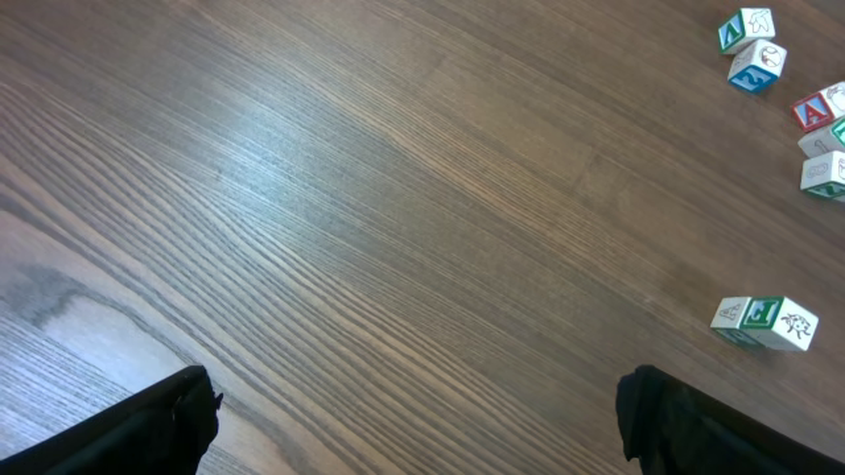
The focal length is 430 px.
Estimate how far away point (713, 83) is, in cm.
41.6
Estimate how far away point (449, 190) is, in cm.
36.9
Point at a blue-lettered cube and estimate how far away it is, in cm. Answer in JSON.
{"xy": [758, 322], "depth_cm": 32.4}
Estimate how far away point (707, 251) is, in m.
0.38
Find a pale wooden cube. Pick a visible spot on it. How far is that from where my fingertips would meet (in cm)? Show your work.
Where the fingertips would meet: pixel (418, 390), depth ≈ 9.5 cm
Pale wooden cube: pixel (755, 71), depth ≈ 39.5 cm
Ahead = object depth - fingertip depth = 39.5 - 9.5 = 30.0 cm
Right of the fingertips ≈ 31.1 cm
Down from the fingertips ≈ -18.9 cm
Straight-line distance = sqrt(ahead^2 + right^2 + down^2) = sqrt(30.0^2 + 31.1^2 + (-18.9)^2) = 47.2 cm
